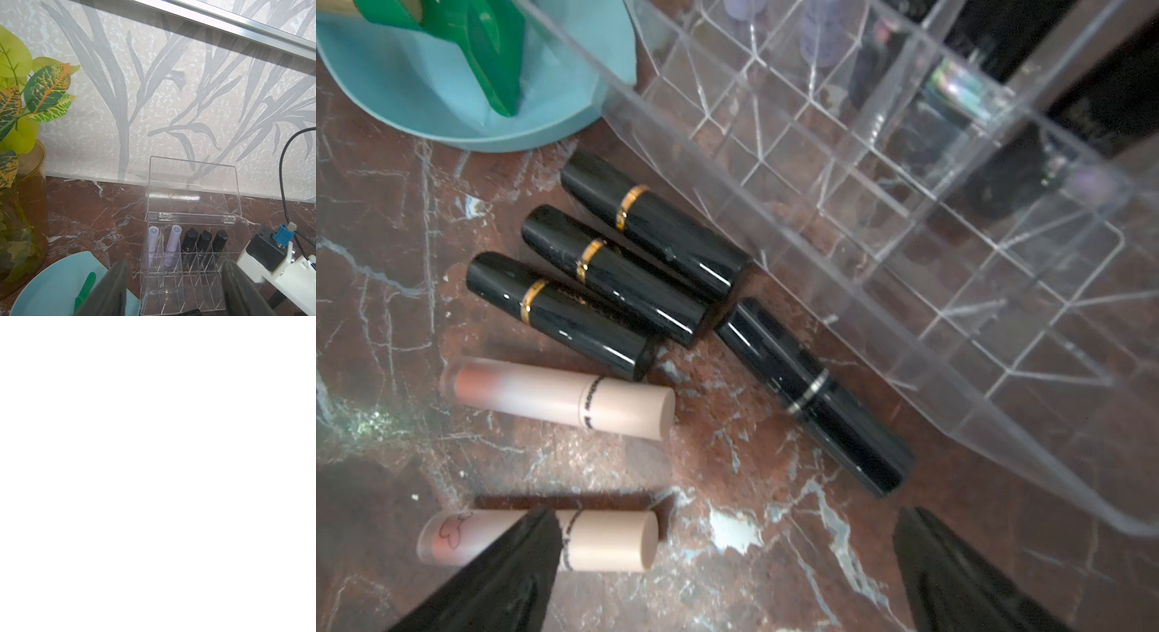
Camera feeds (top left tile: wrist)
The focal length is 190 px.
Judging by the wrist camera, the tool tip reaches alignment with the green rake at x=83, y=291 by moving down.
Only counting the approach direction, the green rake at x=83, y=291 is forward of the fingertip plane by 10.0 cm.
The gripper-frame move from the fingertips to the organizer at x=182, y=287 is 1.5 cm right, 22.0 cm down and 12.7 cm forward.
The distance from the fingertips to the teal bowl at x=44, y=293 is 26.9 cm.
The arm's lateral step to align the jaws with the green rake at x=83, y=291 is 13.0 cm left.
